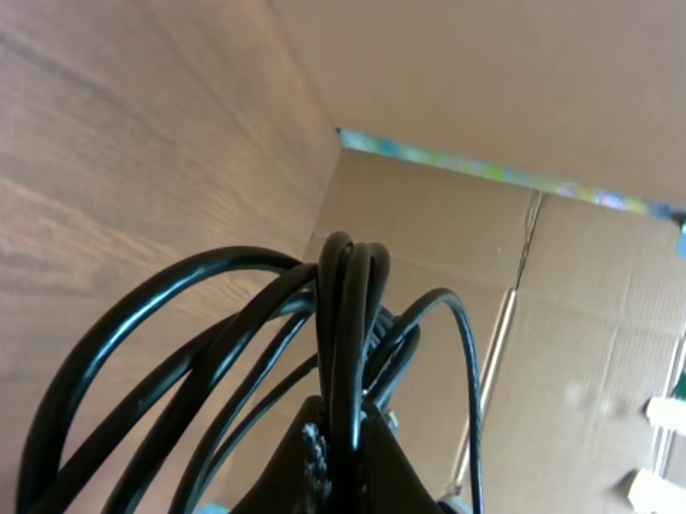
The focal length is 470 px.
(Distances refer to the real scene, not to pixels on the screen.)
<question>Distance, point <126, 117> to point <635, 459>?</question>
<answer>Roughly 93.2 cm in a straight line.</answer>
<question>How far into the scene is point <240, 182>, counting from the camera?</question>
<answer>Somewhere near 71.1 cm.</answer>
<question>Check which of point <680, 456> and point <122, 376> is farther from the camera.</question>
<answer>I'd go with point <680, 456>.</answer>
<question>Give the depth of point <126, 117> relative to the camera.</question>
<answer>That's 47.7 cm.</answer>
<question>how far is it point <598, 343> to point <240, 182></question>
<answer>About 69.5 cm, straight-line.</answer>
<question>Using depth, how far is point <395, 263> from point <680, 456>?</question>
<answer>I'd say 60.2 cm.</answer>
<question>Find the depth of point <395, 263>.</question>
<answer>Around 97.7 cm.</answer>
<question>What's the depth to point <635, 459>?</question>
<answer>78.8 cm.</answer>
